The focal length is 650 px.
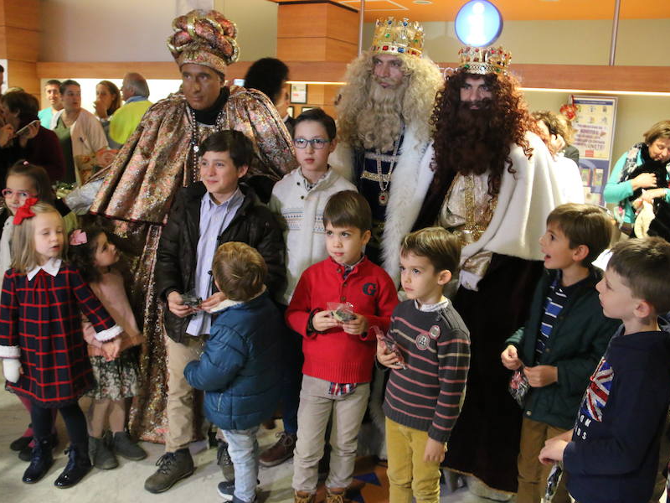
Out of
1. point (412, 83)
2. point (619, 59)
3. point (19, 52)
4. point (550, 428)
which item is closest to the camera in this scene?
point (550, 428)

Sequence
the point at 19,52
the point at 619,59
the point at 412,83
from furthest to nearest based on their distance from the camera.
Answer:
the point at 19,52, the point at 619,59, the point at 412,83

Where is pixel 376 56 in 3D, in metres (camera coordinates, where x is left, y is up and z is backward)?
(-0.21, 0.98, -3.26)

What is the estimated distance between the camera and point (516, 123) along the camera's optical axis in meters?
2.89

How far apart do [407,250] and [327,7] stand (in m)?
4.50

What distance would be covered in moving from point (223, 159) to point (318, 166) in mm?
441

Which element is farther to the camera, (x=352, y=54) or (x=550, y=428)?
(x=352, y=54)

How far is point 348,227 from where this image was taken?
271 cm

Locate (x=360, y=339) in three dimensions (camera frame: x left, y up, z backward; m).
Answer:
(-0.11, -0.38, -2.76)

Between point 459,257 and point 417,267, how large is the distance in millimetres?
201

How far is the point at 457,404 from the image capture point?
238 cm

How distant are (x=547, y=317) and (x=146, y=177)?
2.11 metres

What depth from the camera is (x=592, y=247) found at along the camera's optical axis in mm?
2410

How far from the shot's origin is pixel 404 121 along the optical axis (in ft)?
10.6

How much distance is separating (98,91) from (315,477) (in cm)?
534

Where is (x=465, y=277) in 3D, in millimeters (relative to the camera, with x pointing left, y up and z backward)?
(-596, -121, -2945)

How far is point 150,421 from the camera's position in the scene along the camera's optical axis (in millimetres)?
3543

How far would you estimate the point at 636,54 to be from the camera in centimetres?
603

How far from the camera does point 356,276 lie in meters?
2.79

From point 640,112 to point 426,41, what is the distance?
2.59m

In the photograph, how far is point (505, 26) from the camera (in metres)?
6.55

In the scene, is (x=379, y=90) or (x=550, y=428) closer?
(x=550, y=428)
